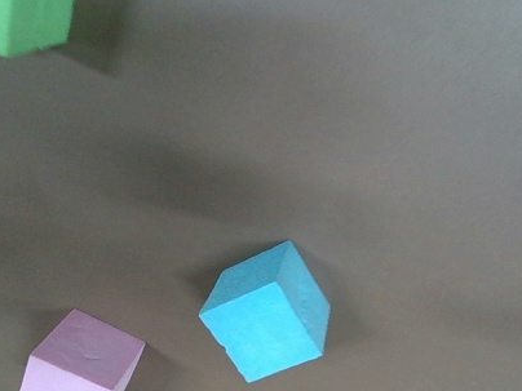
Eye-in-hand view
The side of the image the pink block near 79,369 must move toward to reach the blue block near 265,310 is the right.
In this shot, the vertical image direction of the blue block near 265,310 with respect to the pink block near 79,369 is up.
